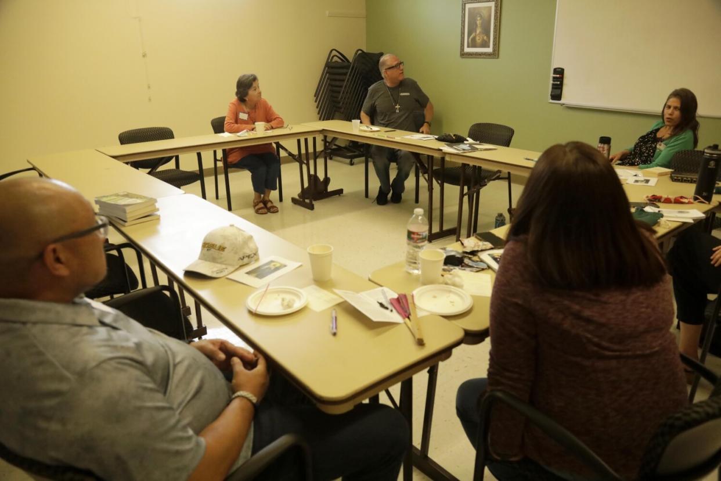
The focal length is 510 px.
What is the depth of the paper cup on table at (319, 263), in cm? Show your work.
Opposite edges: (319, 244), (319, 282)
True span ≈ 12.4 cm
Span in pixels = 282 - 244 = 38 px
Depth = focal length * true span / span in pixels = 510 * 12.4 / 38 = 166.4 cm
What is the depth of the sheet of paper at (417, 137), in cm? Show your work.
Opposite edges: (404, 135), (435, 138)
True span ≈ 25.3 cm
Span in pixels = sqrt((435 - 404)^2 + (138 - 135)^2) = 31 px
Depth = focal length * true span / span in pixels = 510 * 25.3 / 31 = 416.2 cm
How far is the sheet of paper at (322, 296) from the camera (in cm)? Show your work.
Opposite edges: (303, 288), (339, 303)
True span ≈ 11.7 cm
Span in pixels = sqrt((339 - 303)^2 + (303 - 288)^2) = 39 px
Depth = focal length * true span / span in pixels = 510 * 11.7 / 39 = 153.0 cm
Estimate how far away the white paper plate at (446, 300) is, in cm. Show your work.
Opposite edges: (414, 300), (473, 300)
True span ≈ 17.6 cm
Span in pixels = 473 - 414 = 59 px
Depth = focal length * true span / span in pixels = 510 * 17.6 / 59 = 152.1 cm
